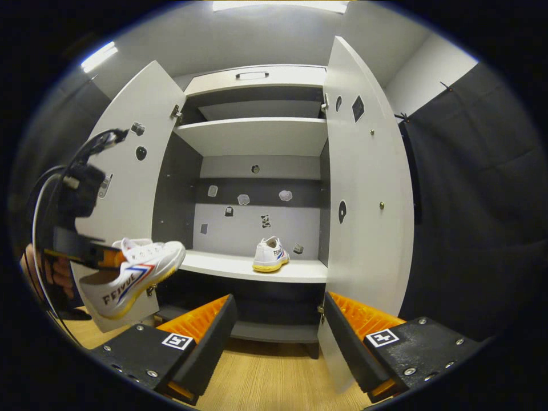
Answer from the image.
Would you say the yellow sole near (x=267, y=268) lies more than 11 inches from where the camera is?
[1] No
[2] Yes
2
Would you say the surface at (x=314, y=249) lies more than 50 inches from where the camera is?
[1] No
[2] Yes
1
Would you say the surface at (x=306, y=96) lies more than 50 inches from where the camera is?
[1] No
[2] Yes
1
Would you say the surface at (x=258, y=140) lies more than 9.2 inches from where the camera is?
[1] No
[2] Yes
2
